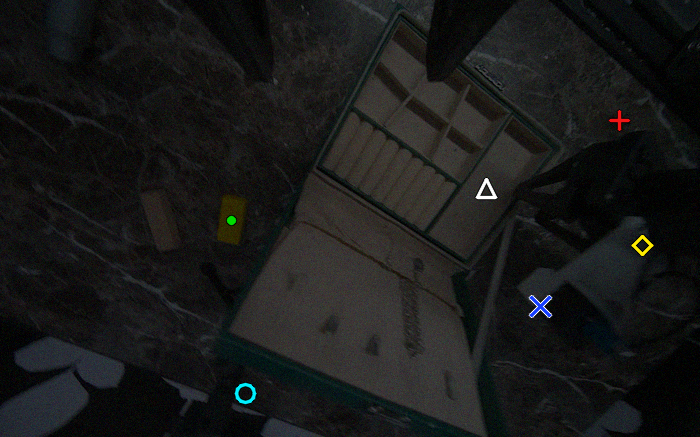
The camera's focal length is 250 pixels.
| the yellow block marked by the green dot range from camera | 32.4 centimetres |
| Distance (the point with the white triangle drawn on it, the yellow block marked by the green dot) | 32.2 centimetres |
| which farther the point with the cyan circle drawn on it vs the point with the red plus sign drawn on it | The point with the cyan circle drawn on it |
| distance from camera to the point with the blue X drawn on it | 18.3 centimetres |
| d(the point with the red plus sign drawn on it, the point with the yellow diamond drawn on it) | 26.1 centimetres |
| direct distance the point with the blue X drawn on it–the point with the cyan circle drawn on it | 47.3 centimetres |
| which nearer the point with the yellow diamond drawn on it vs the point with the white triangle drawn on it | The point with the yellow diamond drawn on it |
